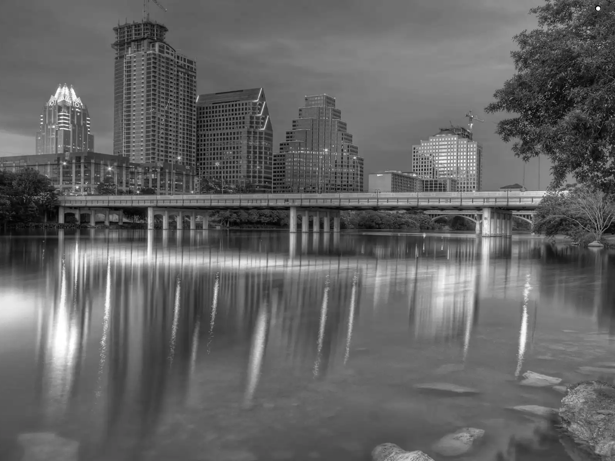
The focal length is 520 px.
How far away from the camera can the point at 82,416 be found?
338 inches

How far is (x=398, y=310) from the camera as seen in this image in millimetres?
18828

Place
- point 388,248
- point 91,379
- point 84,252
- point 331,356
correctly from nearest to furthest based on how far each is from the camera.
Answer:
1. point 91,379
2. point 331,356
3. point 84,252
4. point 388,248

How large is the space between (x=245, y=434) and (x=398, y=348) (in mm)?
6367

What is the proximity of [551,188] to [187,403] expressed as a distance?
1207 cm

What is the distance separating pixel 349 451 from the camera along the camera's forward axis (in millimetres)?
7805

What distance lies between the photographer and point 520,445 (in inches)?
325

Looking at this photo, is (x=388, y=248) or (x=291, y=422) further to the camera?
(x=388, y=248)

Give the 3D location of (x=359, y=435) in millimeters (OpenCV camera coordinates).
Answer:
(830, 3271, 8325)

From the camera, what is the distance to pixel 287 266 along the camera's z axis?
33.8 m

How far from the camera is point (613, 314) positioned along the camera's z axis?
63.3 feet

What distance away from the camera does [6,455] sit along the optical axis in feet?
24.2

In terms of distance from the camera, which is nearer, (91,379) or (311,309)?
(91,379)

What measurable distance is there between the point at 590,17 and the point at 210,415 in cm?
1416

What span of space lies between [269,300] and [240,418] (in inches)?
448

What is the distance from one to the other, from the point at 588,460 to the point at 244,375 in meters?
6.30

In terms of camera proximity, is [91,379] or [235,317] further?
[235,317]

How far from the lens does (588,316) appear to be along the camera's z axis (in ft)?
61.9

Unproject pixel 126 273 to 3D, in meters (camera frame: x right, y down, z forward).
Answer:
(-9.65, 2.31, 27.51)

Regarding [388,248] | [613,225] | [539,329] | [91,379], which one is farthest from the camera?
[613,225]

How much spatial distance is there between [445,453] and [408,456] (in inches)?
44.3

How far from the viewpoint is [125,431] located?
810cm

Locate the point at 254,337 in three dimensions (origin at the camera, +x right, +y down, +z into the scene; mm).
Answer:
(-1460, 2921, 14197)
